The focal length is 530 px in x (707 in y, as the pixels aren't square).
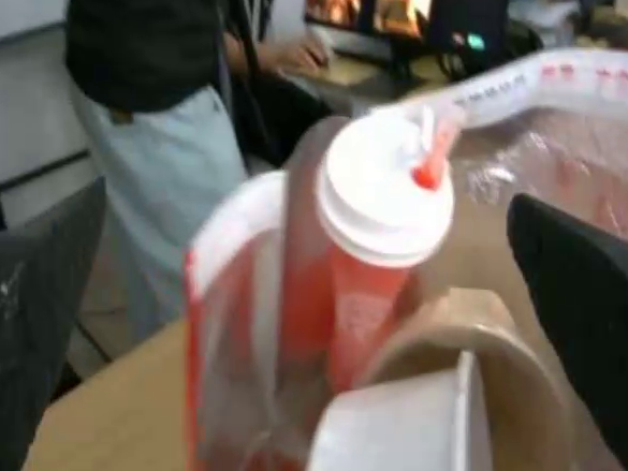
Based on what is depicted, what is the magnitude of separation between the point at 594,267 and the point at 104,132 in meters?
1.068

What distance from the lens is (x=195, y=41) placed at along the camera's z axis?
103.1cm

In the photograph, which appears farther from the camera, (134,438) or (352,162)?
(134,438)

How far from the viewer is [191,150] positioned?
1036mm

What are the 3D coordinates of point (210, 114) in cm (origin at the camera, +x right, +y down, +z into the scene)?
(-21.6, -18.9, 107.0)

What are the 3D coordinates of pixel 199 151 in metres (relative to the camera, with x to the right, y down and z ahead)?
(-0.235, -0.128, 1.044)

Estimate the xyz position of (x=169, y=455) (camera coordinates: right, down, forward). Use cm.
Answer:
(-15.8, 17.9, 56.0)

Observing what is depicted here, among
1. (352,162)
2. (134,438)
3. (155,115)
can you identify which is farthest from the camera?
(155,115)

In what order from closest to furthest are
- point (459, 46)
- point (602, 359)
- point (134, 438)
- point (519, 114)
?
point (602, 359) → point (519, 114) → point (134, 438) → point (459, 46)

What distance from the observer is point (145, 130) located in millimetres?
1012

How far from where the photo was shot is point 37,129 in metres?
2.613

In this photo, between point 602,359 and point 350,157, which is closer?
point 602,359

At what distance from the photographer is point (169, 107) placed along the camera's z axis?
1021 millimetres

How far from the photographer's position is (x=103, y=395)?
24.66 inches

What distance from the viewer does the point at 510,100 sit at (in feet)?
1.225

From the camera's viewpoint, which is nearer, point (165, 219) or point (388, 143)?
point (388, 143)

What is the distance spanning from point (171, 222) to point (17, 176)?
1.989m

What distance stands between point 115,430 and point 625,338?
58.1 cm

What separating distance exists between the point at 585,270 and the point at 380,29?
4.813 ft

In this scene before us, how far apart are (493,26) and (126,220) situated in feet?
2.986

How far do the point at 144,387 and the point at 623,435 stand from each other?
61.0 centimetres

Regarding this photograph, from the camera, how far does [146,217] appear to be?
1.076 metres

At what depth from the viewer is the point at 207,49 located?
1.067 metres
